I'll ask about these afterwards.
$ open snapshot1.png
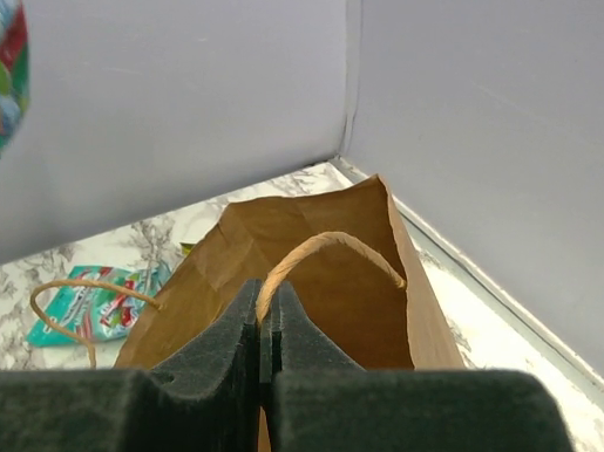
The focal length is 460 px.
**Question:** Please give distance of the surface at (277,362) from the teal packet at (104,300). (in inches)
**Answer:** 21.2 inches.

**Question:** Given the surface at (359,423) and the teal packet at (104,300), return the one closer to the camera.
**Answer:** The surface at (359,423).

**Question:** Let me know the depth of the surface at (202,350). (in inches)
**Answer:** 3.4 inches.

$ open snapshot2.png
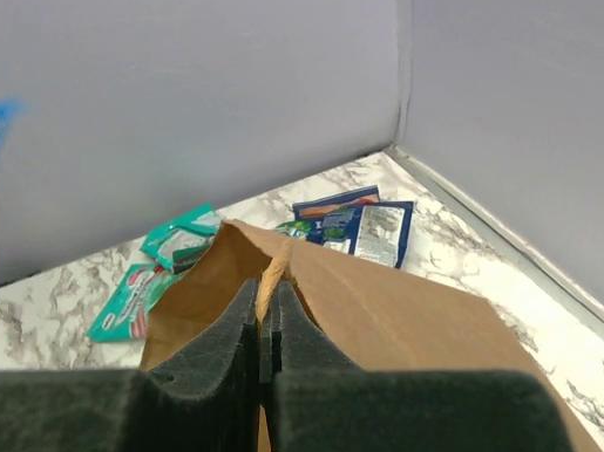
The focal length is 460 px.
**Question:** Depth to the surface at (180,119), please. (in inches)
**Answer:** 26.3 inches.

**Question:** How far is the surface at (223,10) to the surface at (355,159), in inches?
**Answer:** 14.2 inches.

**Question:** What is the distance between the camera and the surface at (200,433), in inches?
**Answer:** 1.9 inches.

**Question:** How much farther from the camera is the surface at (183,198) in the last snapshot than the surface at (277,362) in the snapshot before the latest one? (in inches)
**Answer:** 26.3 inches.

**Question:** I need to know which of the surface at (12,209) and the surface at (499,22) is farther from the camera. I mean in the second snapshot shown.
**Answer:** The surface at (12,209).

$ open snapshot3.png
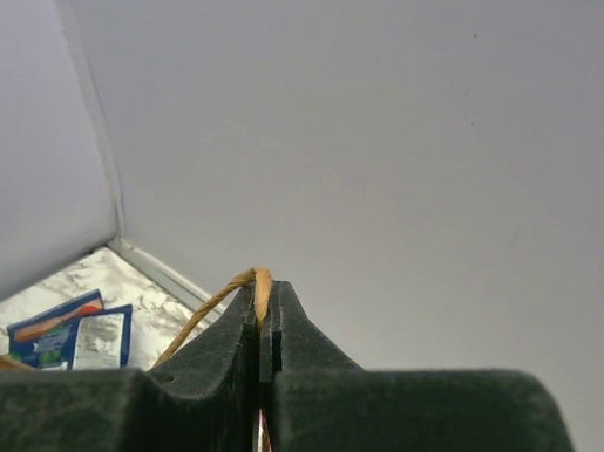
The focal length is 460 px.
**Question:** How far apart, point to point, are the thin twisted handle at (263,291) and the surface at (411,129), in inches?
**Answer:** 11.7 inches.

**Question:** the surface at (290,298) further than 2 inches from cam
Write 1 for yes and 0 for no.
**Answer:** 1

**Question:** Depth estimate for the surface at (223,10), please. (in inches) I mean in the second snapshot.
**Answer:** 23.8 inches.

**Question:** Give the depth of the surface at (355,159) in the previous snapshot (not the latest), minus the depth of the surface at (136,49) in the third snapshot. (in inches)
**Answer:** 10.7 inches.

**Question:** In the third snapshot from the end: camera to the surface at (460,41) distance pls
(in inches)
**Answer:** 22.8 inches.

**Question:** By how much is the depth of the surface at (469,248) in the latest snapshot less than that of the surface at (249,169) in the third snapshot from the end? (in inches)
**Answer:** 16.1 inches.

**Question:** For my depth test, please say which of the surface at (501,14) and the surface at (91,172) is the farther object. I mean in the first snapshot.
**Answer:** The surface at (91,172).

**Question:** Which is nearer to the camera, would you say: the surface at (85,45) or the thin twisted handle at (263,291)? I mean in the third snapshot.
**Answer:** The thin twisted handle at (263,291).

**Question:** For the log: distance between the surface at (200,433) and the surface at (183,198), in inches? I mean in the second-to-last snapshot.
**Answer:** 28.8 inches.

